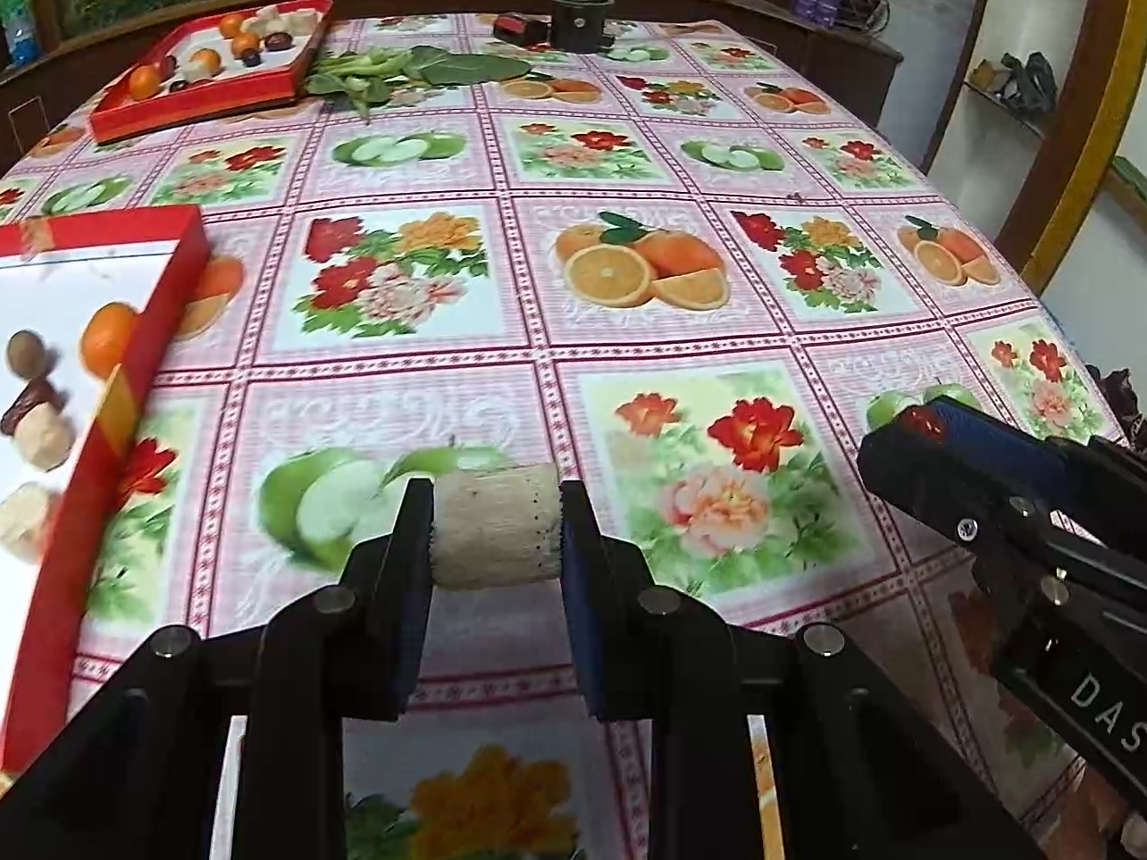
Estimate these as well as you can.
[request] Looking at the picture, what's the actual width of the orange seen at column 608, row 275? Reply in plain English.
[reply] 0.043 m
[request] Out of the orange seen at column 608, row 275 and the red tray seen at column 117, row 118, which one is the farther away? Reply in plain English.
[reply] That's the red tray.
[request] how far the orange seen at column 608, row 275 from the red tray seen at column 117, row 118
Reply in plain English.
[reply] Looks like 0.425 m.
